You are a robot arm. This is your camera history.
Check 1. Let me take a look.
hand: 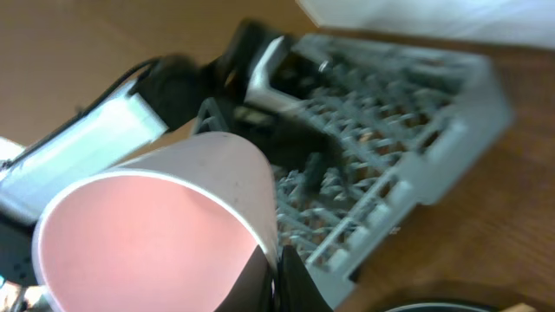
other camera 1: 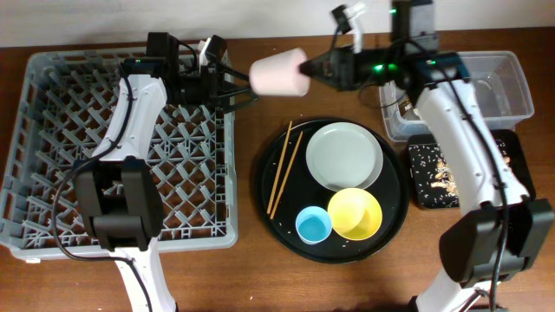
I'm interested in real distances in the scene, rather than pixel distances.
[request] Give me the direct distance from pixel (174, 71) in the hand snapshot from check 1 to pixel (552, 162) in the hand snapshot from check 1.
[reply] 42.1 centimeters.
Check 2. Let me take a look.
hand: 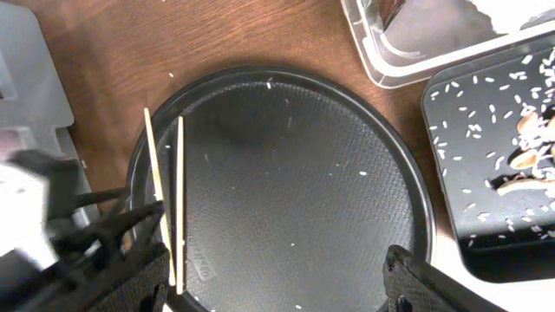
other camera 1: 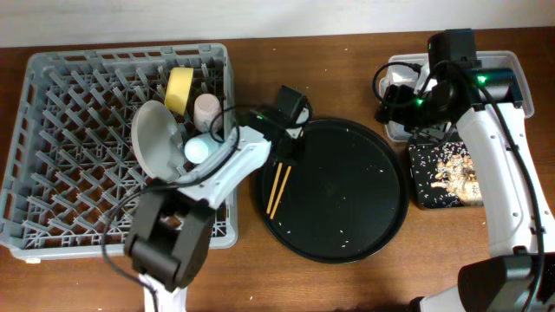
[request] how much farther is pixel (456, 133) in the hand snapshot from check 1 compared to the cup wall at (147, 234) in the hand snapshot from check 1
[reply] 21.5 centimeters.
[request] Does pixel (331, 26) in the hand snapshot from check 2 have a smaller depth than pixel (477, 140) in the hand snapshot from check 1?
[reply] Yes.
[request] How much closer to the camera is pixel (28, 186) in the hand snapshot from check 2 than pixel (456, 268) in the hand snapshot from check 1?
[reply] 14.4 centimeters.
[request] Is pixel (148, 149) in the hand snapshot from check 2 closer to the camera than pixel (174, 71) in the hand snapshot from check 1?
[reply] No.
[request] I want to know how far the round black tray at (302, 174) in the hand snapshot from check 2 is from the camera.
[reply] 30.8 centimeters.
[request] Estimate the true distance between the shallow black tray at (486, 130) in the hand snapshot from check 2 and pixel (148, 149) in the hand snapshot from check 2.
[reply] 36.1 centimeters.
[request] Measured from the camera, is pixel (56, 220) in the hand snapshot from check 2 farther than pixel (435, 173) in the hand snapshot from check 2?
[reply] No.
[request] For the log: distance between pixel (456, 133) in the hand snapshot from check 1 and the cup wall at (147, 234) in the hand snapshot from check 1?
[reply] 36.1 centimeters.
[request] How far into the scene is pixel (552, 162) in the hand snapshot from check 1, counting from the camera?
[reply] 31.5 centimeters.
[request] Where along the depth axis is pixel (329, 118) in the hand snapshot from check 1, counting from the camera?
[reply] 60.6 centimeters.
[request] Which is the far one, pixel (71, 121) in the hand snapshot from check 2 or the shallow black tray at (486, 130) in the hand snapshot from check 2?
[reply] Pixel (71, 121) in the hand snapshot from check 2.
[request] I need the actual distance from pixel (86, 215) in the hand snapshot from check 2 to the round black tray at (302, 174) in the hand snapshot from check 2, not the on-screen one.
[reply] 29.7 centimeters.
